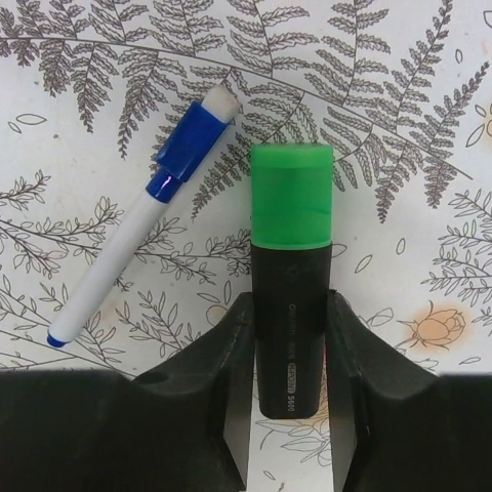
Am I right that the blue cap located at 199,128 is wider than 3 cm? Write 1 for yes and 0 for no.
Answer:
0
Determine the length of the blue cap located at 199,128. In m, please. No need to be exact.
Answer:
I'd put the blue cap located at 199,128 at 0.03 m.
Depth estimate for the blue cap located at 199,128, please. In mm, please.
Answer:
Close to 120 mm.
